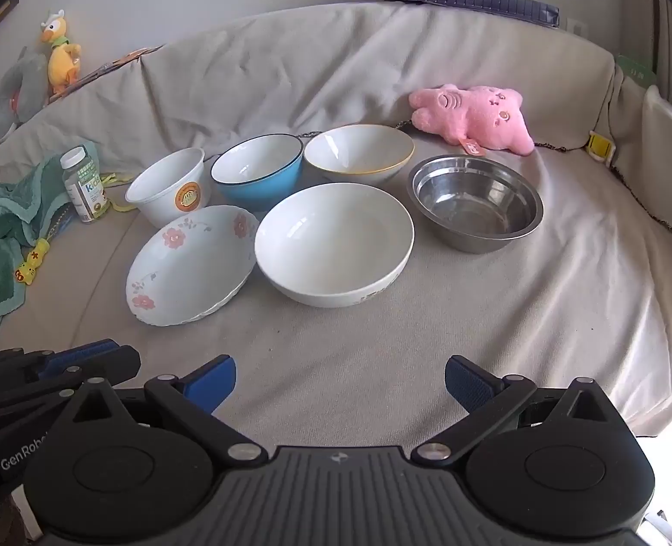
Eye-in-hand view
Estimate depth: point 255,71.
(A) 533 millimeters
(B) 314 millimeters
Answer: A
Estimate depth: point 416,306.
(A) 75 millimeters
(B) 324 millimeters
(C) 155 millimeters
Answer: B
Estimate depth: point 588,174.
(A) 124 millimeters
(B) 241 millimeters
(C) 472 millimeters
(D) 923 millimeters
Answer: C
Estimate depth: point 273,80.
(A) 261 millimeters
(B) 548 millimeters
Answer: B
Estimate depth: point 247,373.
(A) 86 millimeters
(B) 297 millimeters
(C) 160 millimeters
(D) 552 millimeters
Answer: B
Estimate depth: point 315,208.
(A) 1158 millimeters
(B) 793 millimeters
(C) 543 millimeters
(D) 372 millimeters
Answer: D
